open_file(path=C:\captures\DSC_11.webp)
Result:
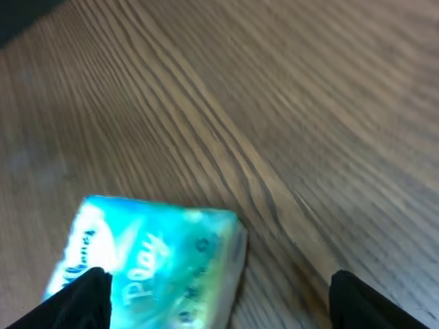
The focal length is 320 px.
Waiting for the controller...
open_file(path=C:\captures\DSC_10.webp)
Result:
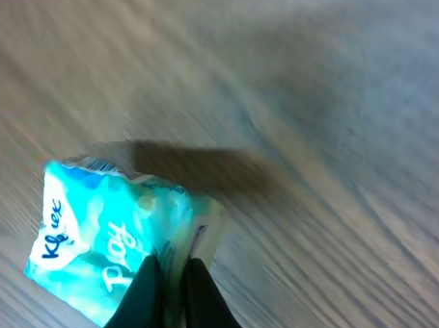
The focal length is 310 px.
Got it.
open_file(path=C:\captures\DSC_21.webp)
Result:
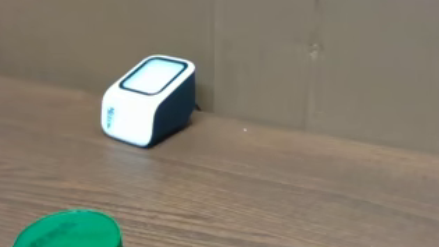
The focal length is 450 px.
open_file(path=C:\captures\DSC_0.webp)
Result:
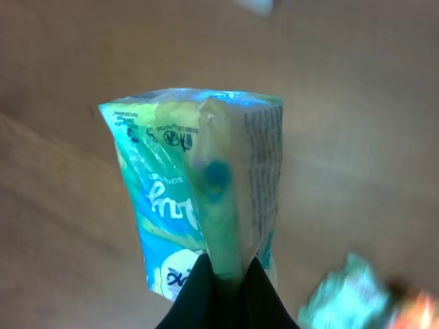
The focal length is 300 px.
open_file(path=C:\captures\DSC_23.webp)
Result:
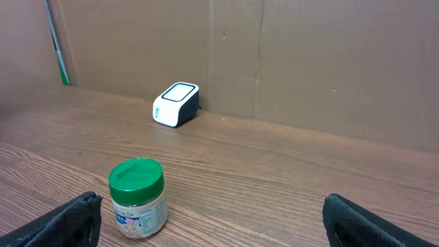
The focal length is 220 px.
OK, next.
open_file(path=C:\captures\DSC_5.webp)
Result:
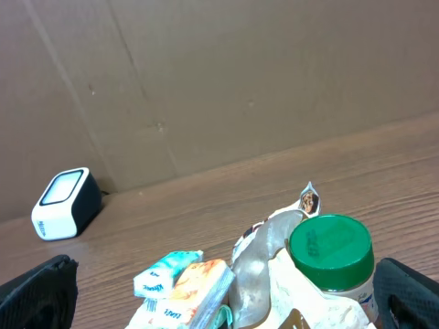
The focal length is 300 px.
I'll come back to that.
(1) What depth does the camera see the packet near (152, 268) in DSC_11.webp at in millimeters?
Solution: 122 millimeters
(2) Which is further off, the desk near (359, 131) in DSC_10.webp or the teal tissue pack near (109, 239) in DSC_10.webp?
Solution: the desk
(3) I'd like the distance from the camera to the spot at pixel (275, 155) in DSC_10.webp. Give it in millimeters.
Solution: 144 millimeters
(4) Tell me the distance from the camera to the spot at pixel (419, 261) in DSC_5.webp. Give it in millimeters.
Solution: 287 millimeters
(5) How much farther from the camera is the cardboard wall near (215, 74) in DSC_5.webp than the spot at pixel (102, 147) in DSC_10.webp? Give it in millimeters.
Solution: 402 millimeters
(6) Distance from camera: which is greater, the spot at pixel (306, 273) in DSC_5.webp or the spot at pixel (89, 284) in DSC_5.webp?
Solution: the spot at pixel (89, 284) in DSC_5.webp
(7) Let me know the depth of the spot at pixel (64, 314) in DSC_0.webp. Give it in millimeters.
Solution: 326 millimeters
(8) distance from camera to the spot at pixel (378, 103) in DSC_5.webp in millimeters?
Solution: 569 millimeters
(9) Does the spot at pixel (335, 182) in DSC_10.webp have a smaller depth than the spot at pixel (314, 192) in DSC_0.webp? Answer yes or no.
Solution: yes
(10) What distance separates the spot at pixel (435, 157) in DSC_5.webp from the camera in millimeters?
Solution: 431 millimeters
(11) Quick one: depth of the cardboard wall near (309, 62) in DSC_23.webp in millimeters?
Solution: 537 millimeters
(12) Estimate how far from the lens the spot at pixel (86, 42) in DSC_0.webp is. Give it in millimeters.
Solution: 339 millimeters
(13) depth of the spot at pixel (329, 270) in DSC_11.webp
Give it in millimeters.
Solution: 129 millimeters
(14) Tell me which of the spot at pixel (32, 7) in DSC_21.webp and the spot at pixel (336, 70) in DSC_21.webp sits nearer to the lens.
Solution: the spot at pixel (336, 70) in DSC_21.webp
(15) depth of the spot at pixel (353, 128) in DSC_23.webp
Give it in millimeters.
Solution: 552 millimeters
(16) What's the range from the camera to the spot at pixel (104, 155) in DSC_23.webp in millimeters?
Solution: 460 millimeters
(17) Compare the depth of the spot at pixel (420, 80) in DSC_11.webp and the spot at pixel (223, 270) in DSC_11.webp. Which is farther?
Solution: the spot at pixel (420, 80) in DSC_11.webp
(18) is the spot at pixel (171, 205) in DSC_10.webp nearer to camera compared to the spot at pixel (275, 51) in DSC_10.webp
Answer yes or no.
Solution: yes
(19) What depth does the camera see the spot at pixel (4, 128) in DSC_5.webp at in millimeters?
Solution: 636 millimeters
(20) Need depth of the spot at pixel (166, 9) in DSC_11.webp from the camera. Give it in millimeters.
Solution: 226 millimeters
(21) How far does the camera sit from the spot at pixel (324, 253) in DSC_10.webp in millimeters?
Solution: 148 millimeters
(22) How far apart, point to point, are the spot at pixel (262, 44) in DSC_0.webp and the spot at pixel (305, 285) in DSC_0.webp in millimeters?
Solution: 245 millimeters
